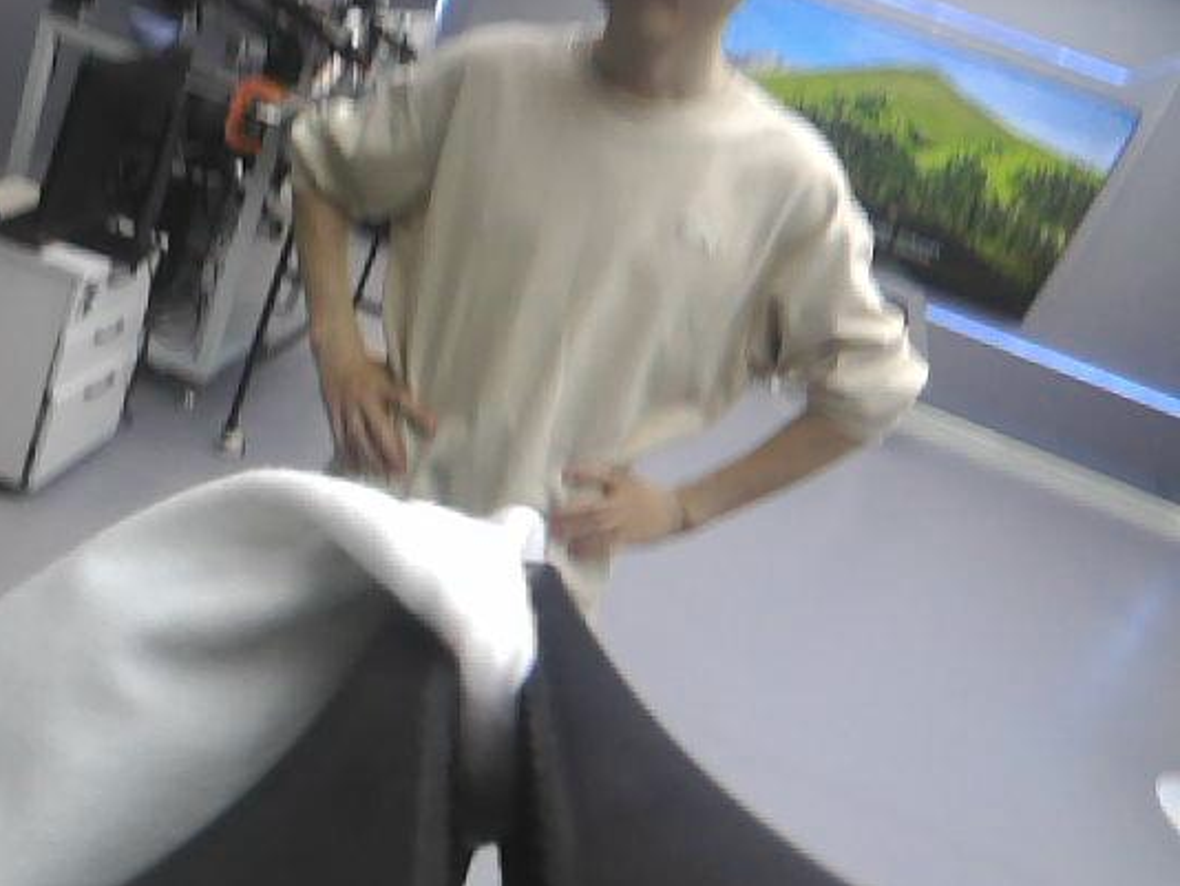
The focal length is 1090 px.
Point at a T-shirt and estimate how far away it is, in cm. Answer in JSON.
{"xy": [613, 257], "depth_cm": 100.9}
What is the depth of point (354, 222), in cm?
118.2
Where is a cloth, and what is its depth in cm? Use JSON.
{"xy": [58, 745], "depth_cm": 10.2}
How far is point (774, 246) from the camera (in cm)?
101.3
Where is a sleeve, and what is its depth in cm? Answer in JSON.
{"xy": [829, 334], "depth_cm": 103.4}
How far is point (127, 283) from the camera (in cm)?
245.6
